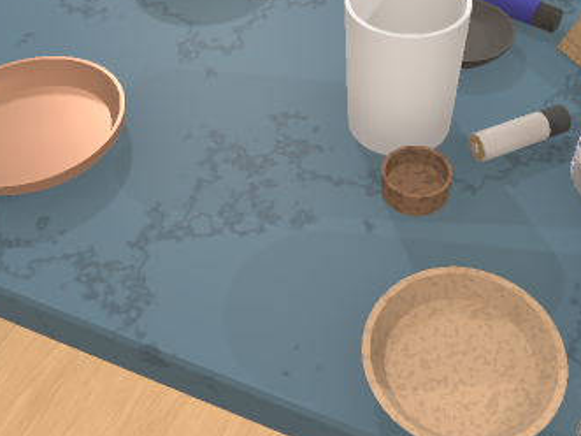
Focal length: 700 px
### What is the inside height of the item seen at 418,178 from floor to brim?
1.0 cm

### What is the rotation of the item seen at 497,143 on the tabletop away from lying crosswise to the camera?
22 deg

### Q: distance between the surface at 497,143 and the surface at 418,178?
4.1 cm

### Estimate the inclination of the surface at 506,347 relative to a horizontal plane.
0 deg

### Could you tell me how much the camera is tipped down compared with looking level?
51 deg

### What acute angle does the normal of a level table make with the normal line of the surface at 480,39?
0 deg

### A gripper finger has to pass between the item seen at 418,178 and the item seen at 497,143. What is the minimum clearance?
1.9 cm

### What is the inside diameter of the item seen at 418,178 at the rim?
2.8 cm

